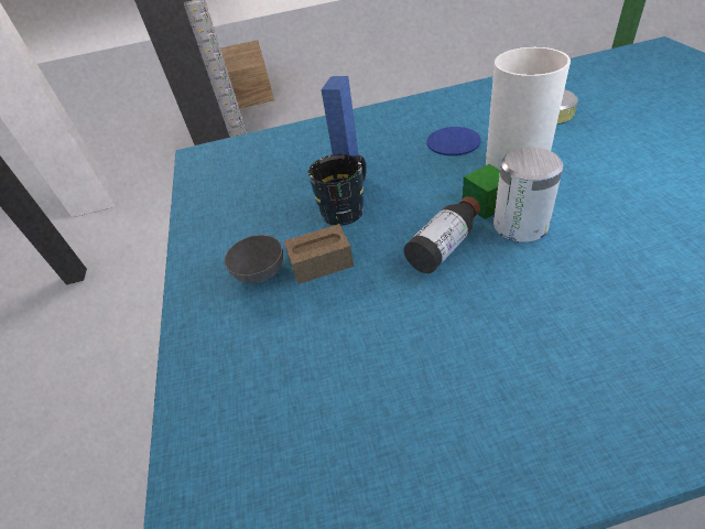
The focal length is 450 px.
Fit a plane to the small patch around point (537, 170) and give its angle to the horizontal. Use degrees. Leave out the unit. 1
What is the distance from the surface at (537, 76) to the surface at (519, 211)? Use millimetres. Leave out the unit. 178
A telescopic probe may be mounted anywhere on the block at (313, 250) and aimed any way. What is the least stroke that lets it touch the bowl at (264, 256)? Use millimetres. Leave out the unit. 5
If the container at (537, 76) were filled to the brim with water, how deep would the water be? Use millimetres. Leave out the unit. 175
